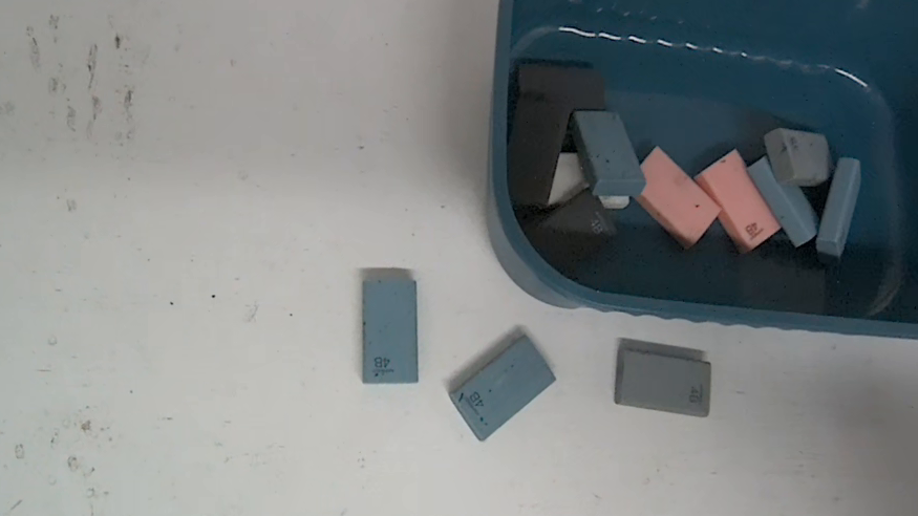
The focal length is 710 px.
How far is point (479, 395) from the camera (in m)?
0.320
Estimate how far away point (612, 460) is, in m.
0.334
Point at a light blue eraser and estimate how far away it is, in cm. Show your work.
Position in the image: (845, 188)
Endpoints: (826, 256), (852, 158)
Size in pixels = √((852 − 826)² + (256 − 158)²) = 101 px
Physical size ≈ 4.9 cm
Depth = focal length × physical size / size in pixels = 710 × 4.9 / 101 = 34.4 cm
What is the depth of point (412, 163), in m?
0.346
